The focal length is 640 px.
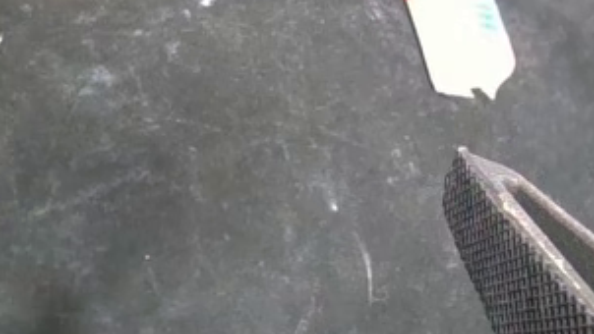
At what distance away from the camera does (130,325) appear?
18.4 centimetres

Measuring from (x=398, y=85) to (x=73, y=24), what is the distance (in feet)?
0.425

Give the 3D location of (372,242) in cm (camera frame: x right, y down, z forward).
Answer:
(2.6, 2.8, 23.9)

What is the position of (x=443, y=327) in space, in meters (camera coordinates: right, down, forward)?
(0.052, 0.059, 0.244)

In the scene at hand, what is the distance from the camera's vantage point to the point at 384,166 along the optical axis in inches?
9.89

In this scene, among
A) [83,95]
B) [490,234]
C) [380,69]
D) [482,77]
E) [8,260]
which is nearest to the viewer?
[490,234]

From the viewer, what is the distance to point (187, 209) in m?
0.204

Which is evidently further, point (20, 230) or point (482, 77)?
point (482, 77)

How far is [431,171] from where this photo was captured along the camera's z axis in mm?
263

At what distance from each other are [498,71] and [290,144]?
0.113 meters

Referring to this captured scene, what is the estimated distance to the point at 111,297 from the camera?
0.601 feet

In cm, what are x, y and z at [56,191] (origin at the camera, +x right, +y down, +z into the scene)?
(-7.3, 0.7, 18.3)

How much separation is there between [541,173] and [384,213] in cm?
8.6

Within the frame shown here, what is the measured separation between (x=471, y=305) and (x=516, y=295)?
0.157 m

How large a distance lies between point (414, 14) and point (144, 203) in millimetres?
146

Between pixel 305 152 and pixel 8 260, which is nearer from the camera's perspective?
pixel 8 260

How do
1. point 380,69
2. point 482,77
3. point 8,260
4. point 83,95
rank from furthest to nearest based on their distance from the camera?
1. point 482,77
2. point 380,69
3. point 83,95
4. point 8,260

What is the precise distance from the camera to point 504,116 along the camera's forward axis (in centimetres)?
29.2

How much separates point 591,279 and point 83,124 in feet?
0.480

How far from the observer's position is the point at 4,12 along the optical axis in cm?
19.0

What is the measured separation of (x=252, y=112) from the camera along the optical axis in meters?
0.228

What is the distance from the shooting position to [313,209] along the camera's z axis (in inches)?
9.05

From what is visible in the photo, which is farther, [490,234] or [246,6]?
[246,6]
